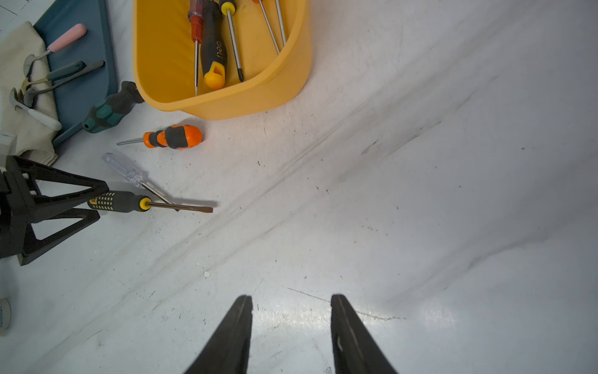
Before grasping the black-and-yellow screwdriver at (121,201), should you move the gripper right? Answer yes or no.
No
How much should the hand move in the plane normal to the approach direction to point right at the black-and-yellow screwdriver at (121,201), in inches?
left 8.2 / down 1.6
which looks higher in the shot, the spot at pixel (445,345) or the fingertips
The fingertips
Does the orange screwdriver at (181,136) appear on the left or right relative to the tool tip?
left
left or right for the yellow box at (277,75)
left
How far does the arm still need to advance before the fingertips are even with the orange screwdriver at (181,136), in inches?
6.2
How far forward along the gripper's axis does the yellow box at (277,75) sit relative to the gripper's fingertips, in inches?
3.9
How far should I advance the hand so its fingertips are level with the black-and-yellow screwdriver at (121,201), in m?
0.156
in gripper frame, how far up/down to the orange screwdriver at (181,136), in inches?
up 1.3
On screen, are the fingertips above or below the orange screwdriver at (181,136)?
Below
